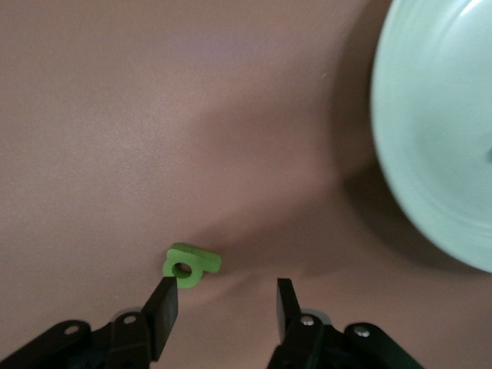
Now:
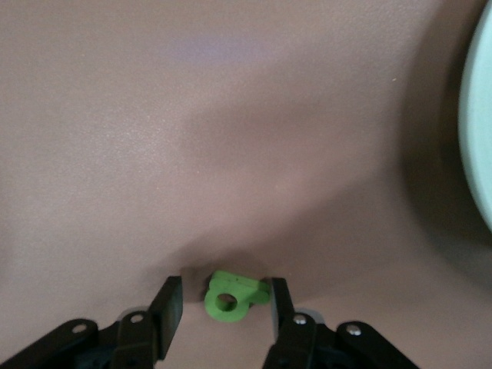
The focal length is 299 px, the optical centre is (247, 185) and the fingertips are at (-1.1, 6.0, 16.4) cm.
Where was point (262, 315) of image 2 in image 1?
[215, 283]
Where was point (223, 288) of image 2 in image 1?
[179, 258]
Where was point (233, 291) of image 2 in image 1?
[187, 261]
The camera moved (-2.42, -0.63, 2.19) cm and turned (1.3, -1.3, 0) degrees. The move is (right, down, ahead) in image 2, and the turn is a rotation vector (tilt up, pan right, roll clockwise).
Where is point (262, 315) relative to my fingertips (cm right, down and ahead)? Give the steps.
In image 1: (215, 283)
Lens distortion: small
Without the rotation = (215, 283) rotated by (-1.3, 1.3, 0) degrees = (222, 290)
Disparity in x = 222 - 262 = -40 px
Pixels from centre = 222 - 247 = -25 px
Depth = (focal length × move right - pixels from centre × move ahead) / disparity = (299 × (-2.42) - (-25) × 2.19) / (-40) = (-723.58 - (-54.75)) / (-40) = -668.83 / (-40) = 16.7 cm
Right of the camera = (x - centre x) × depth / focal length = (262 - 247) × 16.7 / 299 = 0.8 cm
Down from the camera = (y - centre y) × depth / focal length = (315 - 185) × 16.7 / 299 = 7.3 cm
From the fingertips = (right, down, depth) - fingertips = (0.8, 7.3, 16.7) - (-1.1, 6.0, 16.4) = (1.9, 1.3, 0.3) cm
Between the fingers? maybe
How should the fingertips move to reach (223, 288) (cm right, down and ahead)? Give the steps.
In image 1: (179, 258)
Lens distortion: small
Without the rotation = (179, 258) rotated by (-1.3, 1.3, 0) degrees = (186, 265)
Disparity in x = 186 - 223 = -37 px
Pixels from centre = 186 - 247 = -61 px
Depth = (focal length × move right - pixels from centre × move ahead) / disparity = (299 × (-2.42) - (-61) × 2.19) / (-37) = (-723.58 - (-133.59)) / (-37) = -589.99 / (-37) = 15.9 cm
Right of the camera = (x - centre x) × depth / focal length = (223 - 247) × 15.9 / 299 = -1.3 cm
Down from the camera = (y - centre y) × depth / focal length = (288 - 185) × 15.9 / 299 = 5.5 cm
From the fingertips = (right, down, depth) - fingertips = (-1.3, 5.5, 15.9) - (-1.1, 6.0, 16.4) = (-0.2, -0.5, -0.5) cm
Between the fingers? yes
